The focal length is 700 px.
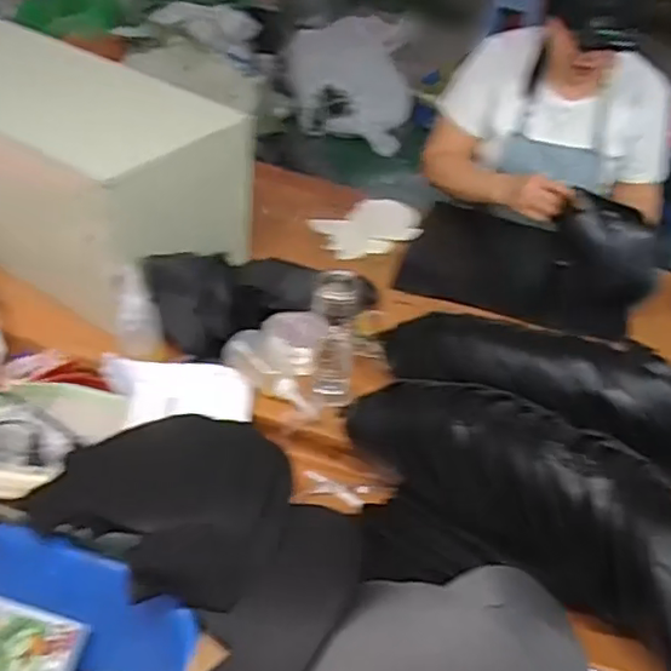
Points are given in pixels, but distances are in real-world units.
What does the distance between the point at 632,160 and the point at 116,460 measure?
115.0 cm

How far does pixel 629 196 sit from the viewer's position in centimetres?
147.7

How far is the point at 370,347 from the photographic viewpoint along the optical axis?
1.119 metres

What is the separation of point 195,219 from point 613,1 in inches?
36.37

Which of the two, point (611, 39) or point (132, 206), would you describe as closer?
point (132, 206)

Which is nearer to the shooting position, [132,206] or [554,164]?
[132,206]

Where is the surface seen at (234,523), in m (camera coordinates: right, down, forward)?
(-0.107, 0.200, 0.749)

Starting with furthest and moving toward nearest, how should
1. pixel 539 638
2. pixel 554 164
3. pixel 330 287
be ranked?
pixel 554 164 > pixel 330 287 > pixel 539 638

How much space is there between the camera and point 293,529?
2.428 feet

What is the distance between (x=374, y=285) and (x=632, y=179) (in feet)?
1.993

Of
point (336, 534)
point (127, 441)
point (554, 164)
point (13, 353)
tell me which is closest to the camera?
point (336, 534)

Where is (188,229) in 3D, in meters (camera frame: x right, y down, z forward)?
(-0.220, -0.158, 1.052)

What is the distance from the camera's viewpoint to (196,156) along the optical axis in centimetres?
101.4

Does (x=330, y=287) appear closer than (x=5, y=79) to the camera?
Yes

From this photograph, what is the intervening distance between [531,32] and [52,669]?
4.297 ft

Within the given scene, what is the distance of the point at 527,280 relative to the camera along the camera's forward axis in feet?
4.711

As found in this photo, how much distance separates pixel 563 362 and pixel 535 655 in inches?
16.01

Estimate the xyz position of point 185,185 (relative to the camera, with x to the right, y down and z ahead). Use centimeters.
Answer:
(-21.6, -21.6, 101.8)

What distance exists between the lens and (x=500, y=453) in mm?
828

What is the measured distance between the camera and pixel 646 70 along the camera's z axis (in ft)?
4.400

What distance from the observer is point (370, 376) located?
109.5 centimetres

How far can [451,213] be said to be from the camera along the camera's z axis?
4.981ft

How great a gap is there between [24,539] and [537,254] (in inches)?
41.70
